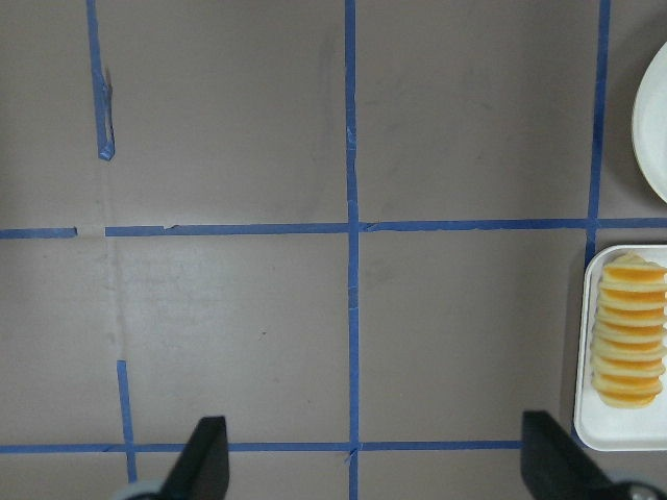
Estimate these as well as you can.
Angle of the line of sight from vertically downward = 10°
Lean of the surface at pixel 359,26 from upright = 90°
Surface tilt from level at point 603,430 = 1°
